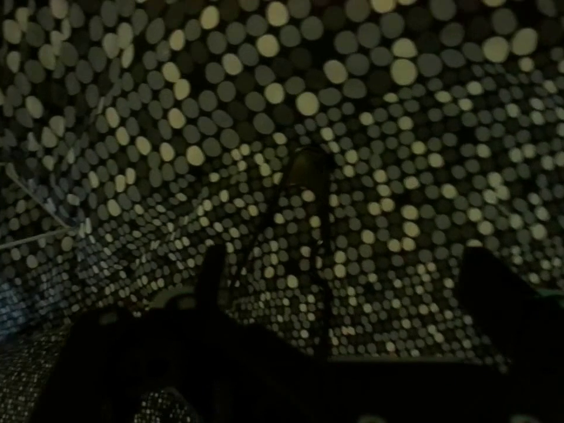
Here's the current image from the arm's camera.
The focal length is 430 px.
Q: How much further from the lens than the spot at [408, 162] is the spot at [203, 143], in cm?
A: 9.1
Q: How much further from the lens than the spot at [546, 29] is the spot at [382, 321], in cm?
A: 8.4
Q: How much further from the lens than the spot at [552, 206] is the spot at [383, 326], in cm?
A: 5.4
